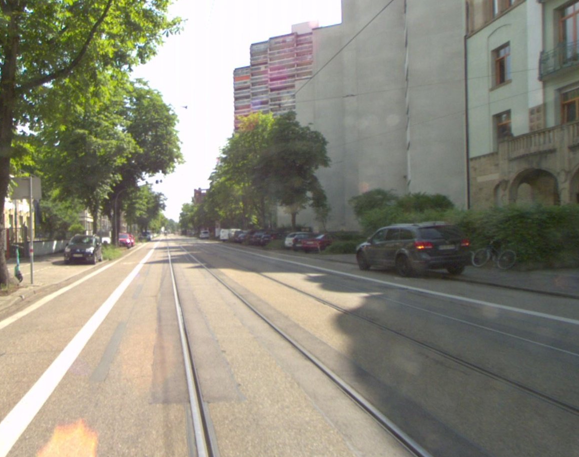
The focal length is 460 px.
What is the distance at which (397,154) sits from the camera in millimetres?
43158

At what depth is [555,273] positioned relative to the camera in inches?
659

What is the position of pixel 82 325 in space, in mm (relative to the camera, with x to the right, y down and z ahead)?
(-3786, 1797, 7702)

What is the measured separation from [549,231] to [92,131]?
2282 cm

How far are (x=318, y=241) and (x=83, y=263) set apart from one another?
16111 mm

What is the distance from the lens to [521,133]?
2598 centimetres

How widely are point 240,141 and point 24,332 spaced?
1941 inches

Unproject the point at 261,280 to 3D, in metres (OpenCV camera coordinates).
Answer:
(-1.03, 1.72, 15.23)

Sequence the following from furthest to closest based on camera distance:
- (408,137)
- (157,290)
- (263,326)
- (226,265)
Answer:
(408,137) > (226,265) > (157,290) > (263,326)

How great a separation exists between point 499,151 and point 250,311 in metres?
22.1

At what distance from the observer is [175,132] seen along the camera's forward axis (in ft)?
123

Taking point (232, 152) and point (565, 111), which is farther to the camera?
point (232, 152)

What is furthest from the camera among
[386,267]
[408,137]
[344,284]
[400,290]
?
[408,137]

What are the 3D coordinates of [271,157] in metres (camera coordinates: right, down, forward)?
(-2.01, -6.46, 42.75)

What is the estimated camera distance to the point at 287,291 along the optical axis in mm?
12717

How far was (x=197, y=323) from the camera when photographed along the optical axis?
8.21 metres

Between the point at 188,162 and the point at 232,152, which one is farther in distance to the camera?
the point at 232,152

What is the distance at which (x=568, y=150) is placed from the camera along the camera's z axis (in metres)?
20.7

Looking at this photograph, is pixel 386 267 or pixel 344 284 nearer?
pixel 344 284

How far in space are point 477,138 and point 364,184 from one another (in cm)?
1510

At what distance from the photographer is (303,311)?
9651 mm

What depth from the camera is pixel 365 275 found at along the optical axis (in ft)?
57.7

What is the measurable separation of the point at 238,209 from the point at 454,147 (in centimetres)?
4863
